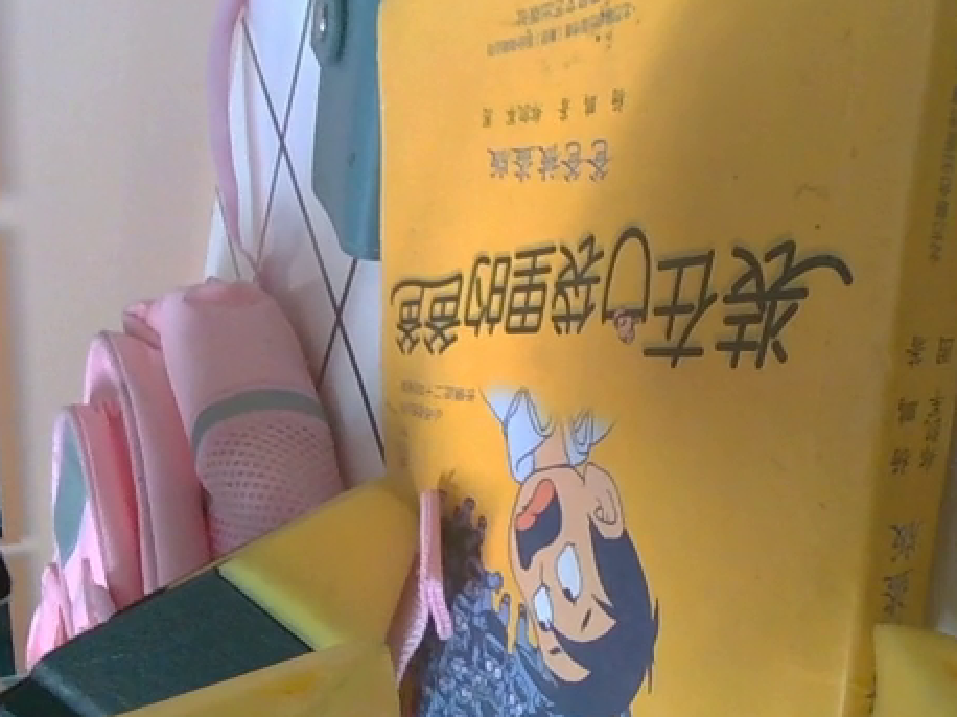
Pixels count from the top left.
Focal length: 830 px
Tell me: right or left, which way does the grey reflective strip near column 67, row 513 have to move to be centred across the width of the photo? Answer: Right
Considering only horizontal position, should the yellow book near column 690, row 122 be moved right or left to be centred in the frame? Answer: Left
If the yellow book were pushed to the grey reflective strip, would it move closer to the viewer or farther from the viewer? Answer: Farther
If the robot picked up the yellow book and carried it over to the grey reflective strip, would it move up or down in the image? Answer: Down
